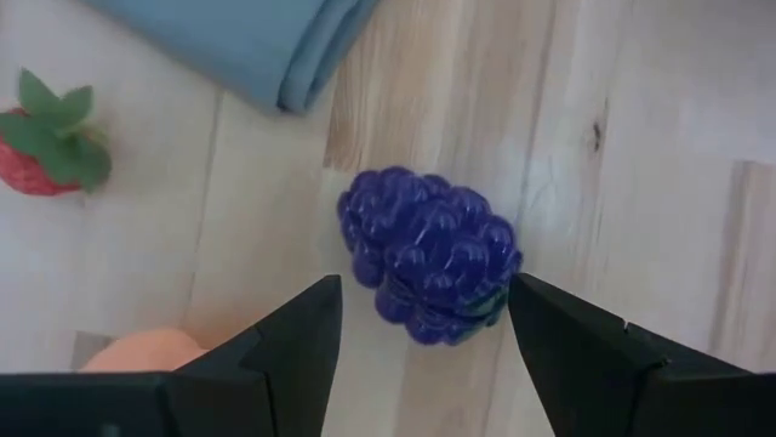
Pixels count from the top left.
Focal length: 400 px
width across the purple grapes at pixel <431, 256>:
43mm
the purple grapes at pixel <431, 256> → the nearby peach at pixel <146, 350> length:
102mm
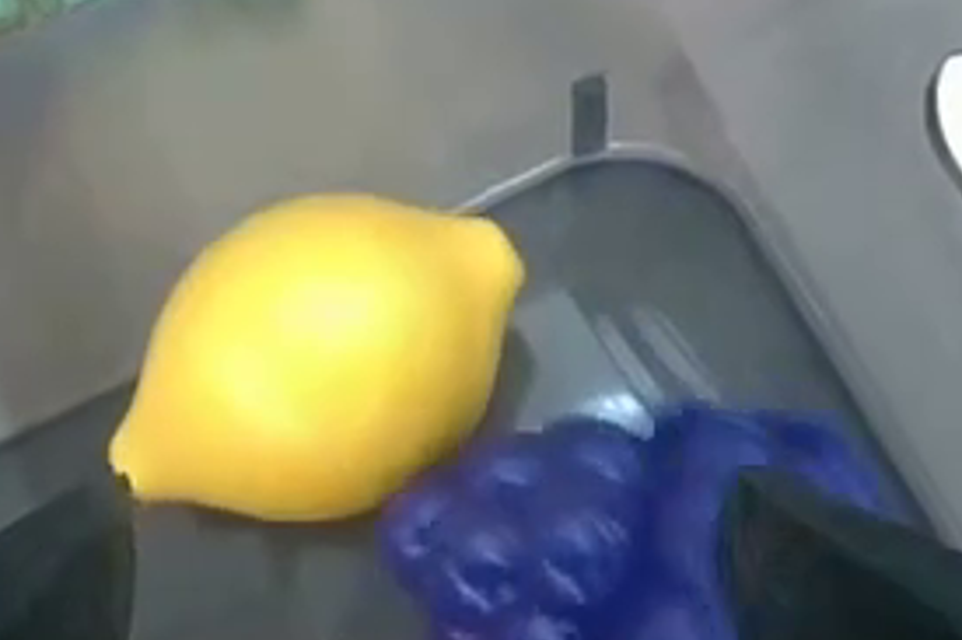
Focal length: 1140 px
width across the yellow lemon at pixel <320, 358>:
46mm
